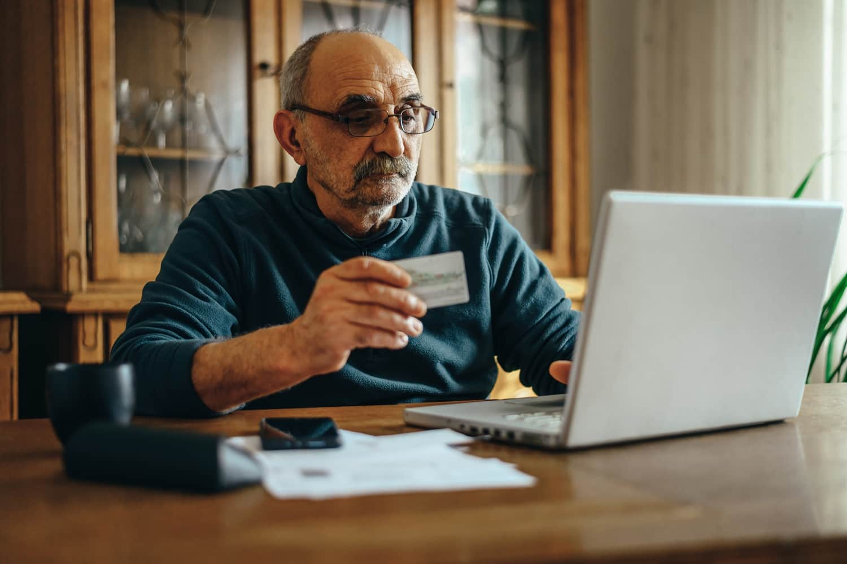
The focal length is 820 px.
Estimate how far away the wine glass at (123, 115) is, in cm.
235.2
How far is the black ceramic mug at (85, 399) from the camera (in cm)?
79.1
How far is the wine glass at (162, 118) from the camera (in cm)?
243.0
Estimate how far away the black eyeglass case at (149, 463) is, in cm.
67.6
